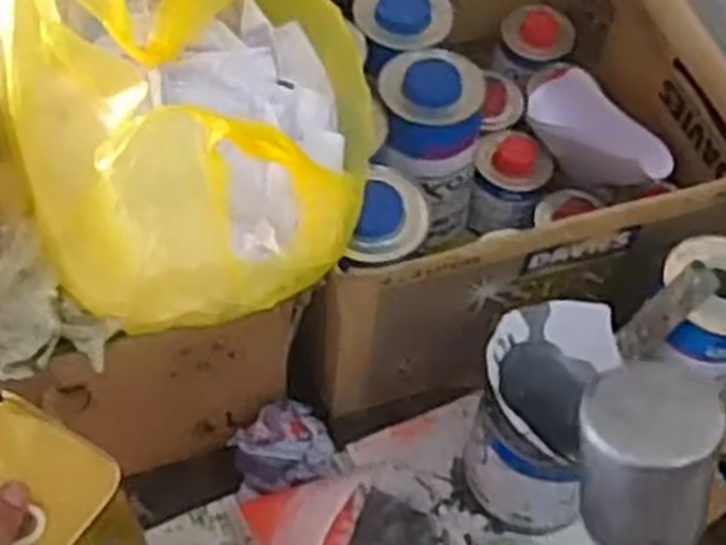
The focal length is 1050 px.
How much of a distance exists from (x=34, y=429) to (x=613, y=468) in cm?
33.0

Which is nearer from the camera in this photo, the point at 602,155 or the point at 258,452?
the point at 258,452

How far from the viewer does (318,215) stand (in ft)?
2.136

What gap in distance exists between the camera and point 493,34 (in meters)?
1.065

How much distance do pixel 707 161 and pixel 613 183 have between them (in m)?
0.081

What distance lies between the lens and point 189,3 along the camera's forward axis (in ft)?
2.295

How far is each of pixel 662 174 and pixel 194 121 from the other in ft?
1.568

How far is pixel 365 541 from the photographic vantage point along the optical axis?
0.840m

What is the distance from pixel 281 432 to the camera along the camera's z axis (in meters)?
0.811

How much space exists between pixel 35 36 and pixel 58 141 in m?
0.070

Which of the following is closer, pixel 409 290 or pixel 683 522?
pixel 683 522

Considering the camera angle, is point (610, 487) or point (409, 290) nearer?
point (610, 487)

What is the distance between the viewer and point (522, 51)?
105.8 centimetres

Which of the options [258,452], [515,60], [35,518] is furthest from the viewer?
[515,60]

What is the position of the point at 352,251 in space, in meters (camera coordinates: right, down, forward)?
(-0.007, -0.015, 0.749)

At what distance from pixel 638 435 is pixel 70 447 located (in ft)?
1.042

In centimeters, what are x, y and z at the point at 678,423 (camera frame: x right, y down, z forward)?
(17.3, 8.3, 58.3)

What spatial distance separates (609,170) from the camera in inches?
36.89

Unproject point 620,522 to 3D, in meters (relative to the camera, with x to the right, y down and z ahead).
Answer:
(0.151, 0.146, 0.621)

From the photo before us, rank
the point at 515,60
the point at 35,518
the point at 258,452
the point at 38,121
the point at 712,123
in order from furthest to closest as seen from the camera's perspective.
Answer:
the point at 515,60
the point at 712,123
the point at 258,452
the point at 38,121
the point at 35,518

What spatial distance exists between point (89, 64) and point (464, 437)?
1.393ft

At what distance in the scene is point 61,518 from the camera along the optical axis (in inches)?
22.94

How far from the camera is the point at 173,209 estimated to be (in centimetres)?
61.8
